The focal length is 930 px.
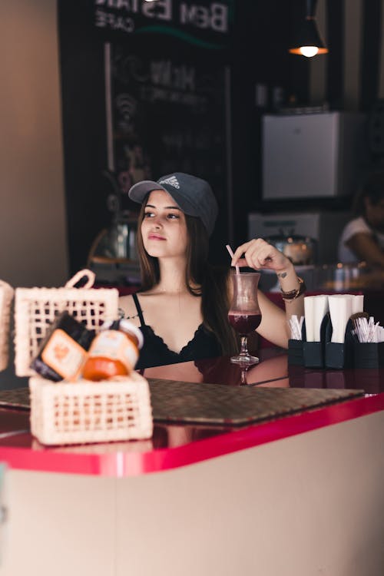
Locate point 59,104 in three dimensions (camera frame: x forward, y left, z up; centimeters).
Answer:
(557, 80, 110)

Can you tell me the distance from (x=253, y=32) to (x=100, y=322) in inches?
224

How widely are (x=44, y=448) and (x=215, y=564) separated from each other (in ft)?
2.00

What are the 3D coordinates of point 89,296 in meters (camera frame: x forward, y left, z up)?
(1.81, 0.20, -0.02)

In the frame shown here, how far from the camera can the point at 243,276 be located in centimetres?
249

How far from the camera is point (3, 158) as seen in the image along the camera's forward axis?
520cm

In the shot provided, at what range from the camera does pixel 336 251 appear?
707 centimetres

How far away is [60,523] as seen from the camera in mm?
1729

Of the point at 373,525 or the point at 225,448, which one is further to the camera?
the point at 373,525

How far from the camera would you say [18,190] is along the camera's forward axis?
5.30m

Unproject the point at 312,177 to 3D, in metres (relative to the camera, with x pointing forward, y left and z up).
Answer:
(7.14, -0.93, 0.85)

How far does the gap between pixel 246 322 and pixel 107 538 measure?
90cm

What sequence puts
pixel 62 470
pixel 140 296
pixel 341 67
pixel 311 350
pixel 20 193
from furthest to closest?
pixel 341 67 → pixel 20 193 → pixel 140 296 → pixel 311 350 → pixel 62 470

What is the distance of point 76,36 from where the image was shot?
5691mm

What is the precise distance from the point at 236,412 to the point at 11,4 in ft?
13.3

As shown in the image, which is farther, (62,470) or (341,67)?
(341,67)

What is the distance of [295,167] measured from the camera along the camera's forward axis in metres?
7.23

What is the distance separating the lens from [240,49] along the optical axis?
713 centimetres

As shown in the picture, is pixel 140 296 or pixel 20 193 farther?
pixel 20 193

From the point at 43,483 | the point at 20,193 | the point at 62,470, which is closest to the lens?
the point at 62,470

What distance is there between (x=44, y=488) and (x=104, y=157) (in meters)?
4.34

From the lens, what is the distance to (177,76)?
651 cm

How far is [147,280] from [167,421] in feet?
4.67
